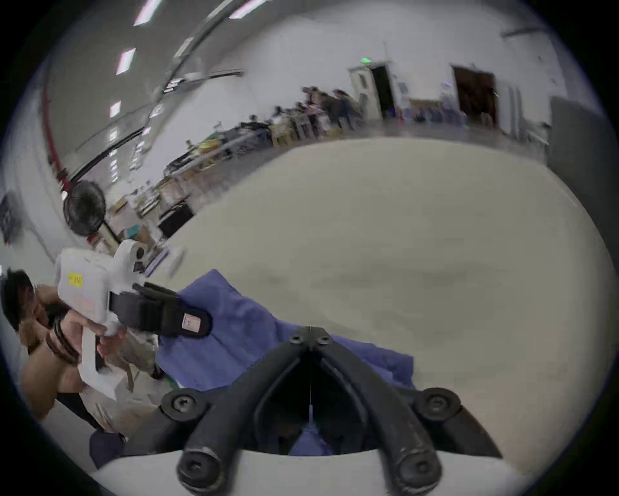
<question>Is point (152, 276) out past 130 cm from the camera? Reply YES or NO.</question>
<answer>NO.</answer>
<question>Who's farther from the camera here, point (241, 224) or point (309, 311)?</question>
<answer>Point (241, 224).</answer>
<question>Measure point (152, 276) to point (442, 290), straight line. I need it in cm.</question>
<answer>88.3 cm.</answer>
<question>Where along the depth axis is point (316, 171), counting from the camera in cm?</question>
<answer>79.2 cm.</answer>
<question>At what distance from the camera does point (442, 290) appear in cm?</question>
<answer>24.5 cm.</answer>
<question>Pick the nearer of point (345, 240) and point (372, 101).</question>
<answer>Point (345, 240).</answer>
